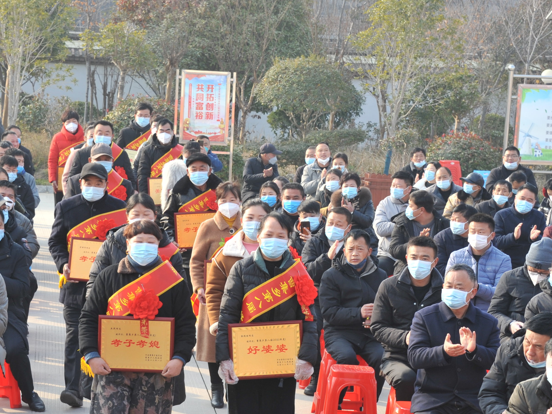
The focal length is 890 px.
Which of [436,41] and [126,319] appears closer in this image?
[126,319]

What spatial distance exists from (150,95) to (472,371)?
20394 millimetres

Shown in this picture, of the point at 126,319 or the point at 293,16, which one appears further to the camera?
the point at 293,16

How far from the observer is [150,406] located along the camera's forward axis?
5305 millimetres

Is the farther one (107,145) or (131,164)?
(131,164)

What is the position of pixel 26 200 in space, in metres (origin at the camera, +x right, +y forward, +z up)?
(-2.89, 10.19, 0.07)

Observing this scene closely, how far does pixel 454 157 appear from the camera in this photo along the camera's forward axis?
60.1 ft

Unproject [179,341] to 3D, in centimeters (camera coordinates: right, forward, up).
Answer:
(-59, 536, -82)

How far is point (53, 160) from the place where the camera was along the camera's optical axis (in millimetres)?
11594

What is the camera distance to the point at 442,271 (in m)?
8.84

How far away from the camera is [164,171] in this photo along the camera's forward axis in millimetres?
9774

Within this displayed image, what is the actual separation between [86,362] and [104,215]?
260 centimetres

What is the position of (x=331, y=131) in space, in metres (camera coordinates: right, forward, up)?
(1.27, 20.68, 1.75)

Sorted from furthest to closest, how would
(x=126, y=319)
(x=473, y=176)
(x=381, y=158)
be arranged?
(x=381, y=158) > (x=473, y=176) > (x=126, y=319)

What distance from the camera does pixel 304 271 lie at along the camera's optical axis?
5.56 metres

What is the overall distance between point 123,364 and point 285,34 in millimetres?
17926

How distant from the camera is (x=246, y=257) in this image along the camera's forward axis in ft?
18.2

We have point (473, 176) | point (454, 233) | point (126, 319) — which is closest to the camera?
point (126, 319)

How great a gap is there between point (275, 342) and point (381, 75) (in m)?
15.1

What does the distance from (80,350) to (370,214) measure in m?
5.68

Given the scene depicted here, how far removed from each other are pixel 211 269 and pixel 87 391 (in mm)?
1331

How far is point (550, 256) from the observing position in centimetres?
752

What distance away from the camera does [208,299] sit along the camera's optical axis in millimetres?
6023
